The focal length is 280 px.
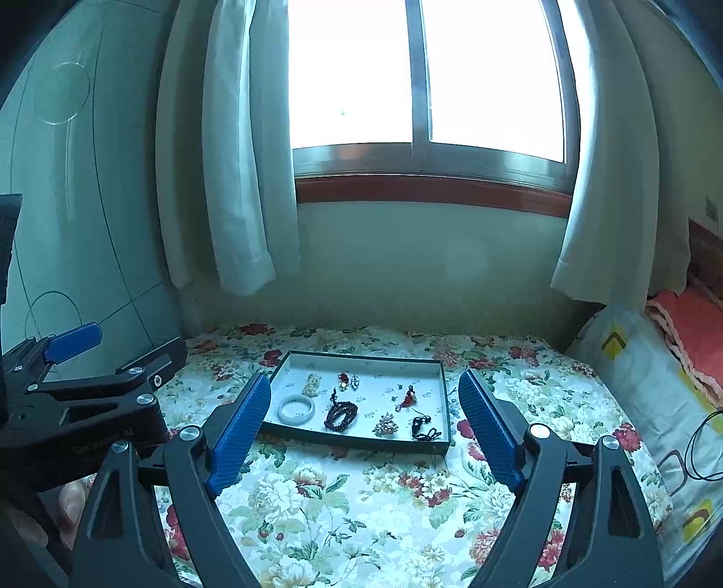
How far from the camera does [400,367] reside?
55.9 centimetres

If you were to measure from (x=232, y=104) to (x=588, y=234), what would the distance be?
2.793 ft

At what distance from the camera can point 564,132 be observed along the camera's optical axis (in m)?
0.589

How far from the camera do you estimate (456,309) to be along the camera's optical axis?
0.772 metres

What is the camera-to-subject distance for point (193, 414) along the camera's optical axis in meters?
0.436

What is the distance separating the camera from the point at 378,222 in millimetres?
705

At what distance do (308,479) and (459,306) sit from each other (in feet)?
1.997

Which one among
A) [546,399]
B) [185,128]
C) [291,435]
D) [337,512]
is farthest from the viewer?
[185,128]

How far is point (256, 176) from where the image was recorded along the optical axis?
566 mm

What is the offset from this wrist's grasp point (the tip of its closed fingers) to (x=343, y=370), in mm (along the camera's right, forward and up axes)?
(-46, 448, -107)

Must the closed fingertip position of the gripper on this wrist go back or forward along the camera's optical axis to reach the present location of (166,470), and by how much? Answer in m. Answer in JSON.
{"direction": "back", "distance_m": 0.075}

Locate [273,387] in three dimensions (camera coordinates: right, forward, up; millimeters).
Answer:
(-179, 506, -165)

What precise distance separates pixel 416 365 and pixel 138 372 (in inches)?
20.33

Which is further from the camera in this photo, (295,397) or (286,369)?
(286,369)

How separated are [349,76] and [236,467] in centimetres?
94.8

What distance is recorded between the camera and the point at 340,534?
25.8cm

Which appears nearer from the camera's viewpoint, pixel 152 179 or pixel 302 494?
pixel 302 494

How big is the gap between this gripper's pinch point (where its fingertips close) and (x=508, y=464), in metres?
0.076

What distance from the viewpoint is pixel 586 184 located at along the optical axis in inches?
16.89

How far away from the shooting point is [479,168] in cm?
70.8

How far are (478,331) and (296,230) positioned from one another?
59.4 cm

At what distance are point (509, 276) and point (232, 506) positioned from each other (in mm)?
826

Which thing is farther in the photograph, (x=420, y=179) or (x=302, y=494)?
(x=420, y=179)

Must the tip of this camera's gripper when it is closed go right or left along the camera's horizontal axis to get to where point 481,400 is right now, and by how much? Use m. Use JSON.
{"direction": "right", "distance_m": 0.045}

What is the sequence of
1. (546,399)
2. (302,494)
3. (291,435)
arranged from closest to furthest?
1. (302,494)
2. (291,435)
3. (546,399)

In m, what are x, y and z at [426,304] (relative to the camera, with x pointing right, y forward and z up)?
(0.175, 0.777, -0.003)

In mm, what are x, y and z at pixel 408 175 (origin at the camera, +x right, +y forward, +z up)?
(111, 644, 321)
